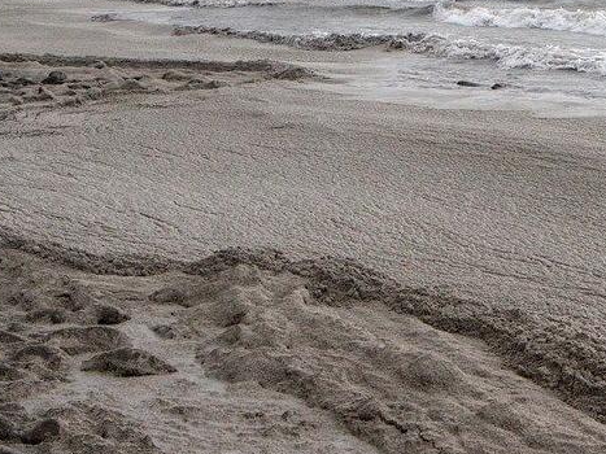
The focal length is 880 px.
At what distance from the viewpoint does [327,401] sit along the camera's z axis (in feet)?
9.61

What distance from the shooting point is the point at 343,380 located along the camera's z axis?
9.97 feet

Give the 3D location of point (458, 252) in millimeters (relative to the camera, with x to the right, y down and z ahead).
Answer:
(723, 118, 4038)

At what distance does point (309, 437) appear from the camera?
275 centimetres

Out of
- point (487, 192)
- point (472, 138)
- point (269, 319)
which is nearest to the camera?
point (269, 319)

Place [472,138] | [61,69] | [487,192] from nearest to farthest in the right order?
[487,192]
[472,138]
[61,69]

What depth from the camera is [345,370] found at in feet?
10.2

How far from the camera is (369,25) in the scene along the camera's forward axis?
52.6ft

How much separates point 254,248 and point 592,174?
7.13 ft

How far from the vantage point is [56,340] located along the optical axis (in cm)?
346

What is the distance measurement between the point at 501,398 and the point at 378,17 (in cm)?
1587

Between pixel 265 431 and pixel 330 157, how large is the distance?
3.18 metres

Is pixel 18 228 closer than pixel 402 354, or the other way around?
pixel 402 354

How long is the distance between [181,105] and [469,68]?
425cm

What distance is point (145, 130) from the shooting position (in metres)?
6.78

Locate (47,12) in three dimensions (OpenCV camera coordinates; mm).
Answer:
(-5238, -4428, 18530)

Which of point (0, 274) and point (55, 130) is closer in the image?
point (0, 274)

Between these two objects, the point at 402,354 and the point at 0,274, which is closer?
the point at 402,354

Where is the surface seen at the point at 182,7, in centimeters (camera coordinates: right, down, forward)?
(-285, -523, 2108)

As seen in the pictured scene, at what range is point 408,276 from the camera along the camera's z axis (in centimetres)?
380

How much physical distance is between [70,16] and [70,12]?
1.20 meters

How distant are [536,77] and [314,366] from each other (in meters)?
7.38

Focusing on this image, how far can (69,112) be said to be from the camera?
25.2 ft
